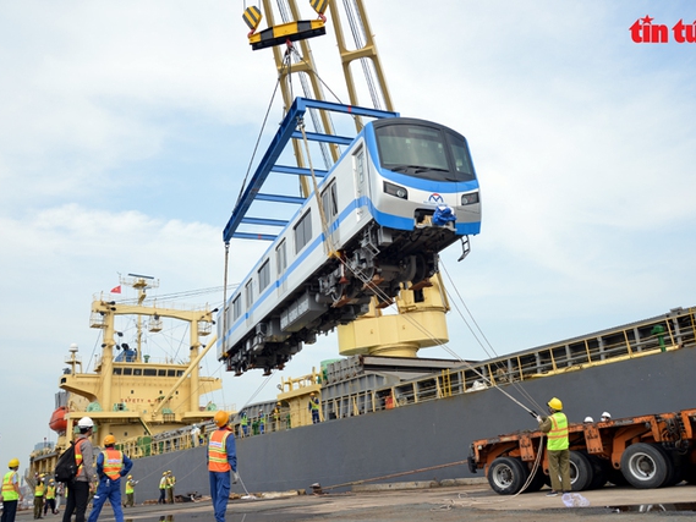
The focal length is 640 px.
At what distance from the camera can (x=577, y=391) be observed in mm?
12502

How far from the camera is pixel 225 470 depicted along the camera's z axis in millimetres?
6609

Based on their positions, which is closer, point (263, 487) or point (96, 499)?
point (96, 499)

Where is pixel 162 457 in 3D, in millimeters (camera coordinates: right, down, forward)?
(-8162, 8642, 28305)

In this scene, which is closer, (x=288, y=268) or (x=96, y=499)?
(x=96, y=499)

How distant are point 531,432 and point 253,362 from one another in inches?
478

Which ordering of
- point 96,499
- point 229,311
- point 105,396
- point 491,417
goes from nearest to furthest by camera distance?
point 96,499 → point 491,417 → point 229,311 → point 105,396

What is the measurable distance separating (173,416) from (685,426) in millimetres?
29559

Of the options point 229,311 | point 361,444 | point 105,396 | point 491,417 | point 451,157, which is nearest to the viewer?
point 451,157

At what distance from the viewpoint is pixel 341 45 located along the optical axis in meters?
23.3

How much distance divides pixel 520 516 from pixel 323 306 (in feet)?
30.1

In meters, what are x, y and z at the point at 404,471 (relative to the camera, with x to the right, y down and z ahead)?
(1.37, 5.11, 15.61)

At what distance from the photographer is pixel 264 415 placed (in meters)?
24.2

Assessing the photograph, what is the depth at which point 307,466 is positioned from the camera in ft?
63.2

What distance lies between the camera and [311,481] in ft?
62.3

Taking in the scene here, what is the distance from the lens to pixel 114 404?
32.4m

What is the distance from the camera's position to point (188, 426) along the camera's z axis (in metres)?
31.0

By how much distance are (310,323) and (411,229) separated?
5.72 metres

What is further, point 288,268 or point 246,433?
point 246,433

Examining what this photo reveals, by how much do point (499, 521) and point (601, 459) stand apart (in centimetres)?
384

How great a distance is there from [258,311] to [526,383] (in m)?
7.31

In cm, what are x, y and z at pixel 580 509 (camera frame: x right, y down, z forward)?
(223, 238, 616)

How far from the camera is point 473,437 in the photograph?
14133 mm
